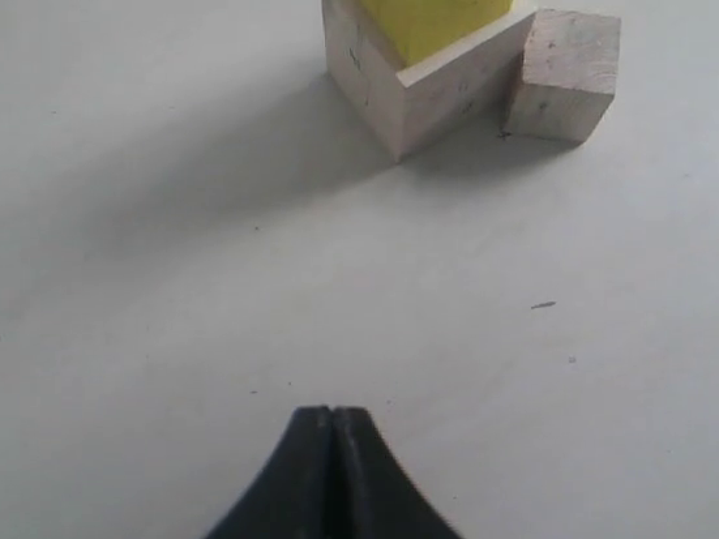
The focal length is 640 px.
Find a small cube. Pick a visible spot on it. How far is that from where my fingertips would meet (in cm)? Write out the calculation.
Where the fingertips would meet: at (339, 455), depth ≈ 12.0 cm
Small cube: at (565, 88), depth ≈ 33.7 cm
Forward = object depth - fingertip depth = 33.7 - 12.0 = 21.7 cm
Right of the fingertips ≈ 12.1 cm
Down from the fingertips ≈ -13.4 cm
Distance = √(forward² + right² + down²) = √(21.7² + 12.1² + (-13.4)²) = 28.2 cm
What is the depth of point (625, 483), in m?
0.321
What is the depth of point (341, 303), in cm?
35.9
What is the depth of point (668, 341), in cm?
34.2
